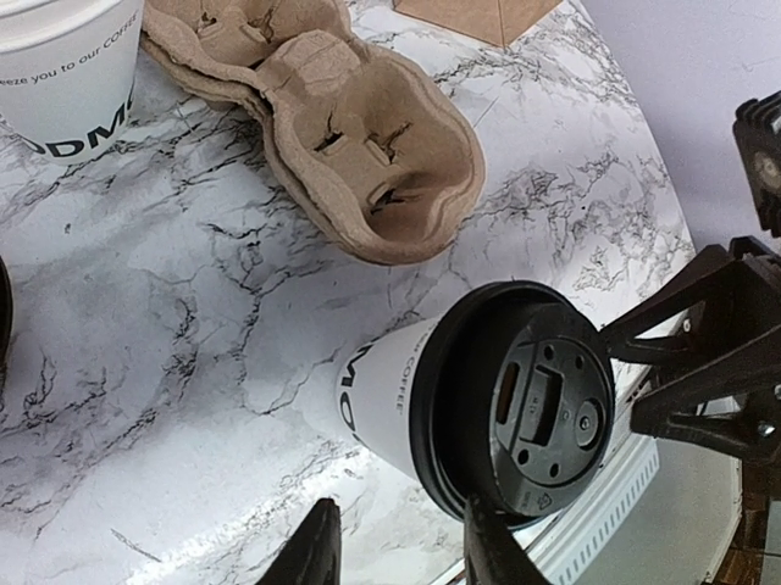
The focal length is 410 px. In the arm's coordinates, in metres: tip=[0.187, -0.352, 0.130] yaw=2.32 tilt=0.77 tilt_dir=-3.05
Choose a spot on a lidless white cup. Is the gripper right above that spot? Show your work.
Lidless white cup: pixel (86, 94)
Where the gripper would land: (282, 438)
Error right in the picture ≈ -0.102 m
Error up in the picture ≈ 0.134 m
Picture right, in the arm's axes = (cos(yaw), sin(yaw)) = (cos(2.32), sin(2.32)) = (-0.681, 0.732)
Picture up, in the arm's axes = (-sin(yaw), cos(yaw)) = (-0.732, -0.681)
Move = error right · picture right + error up · picture up = -0.102 · (-0.681, 0.732) + 0.134 · (-0.732, -0.681) = (-0.029, -0.166) m
Target = tip + move = (0.187, -0.352) + (-0.029, -0.166) = (0.158, -0.518) m
Distance to move = √((-0.029)² + (-0.166)²) = 0.169 m
Lined up (within 0.02 m)? 0.169 ≥ 0.02, so no
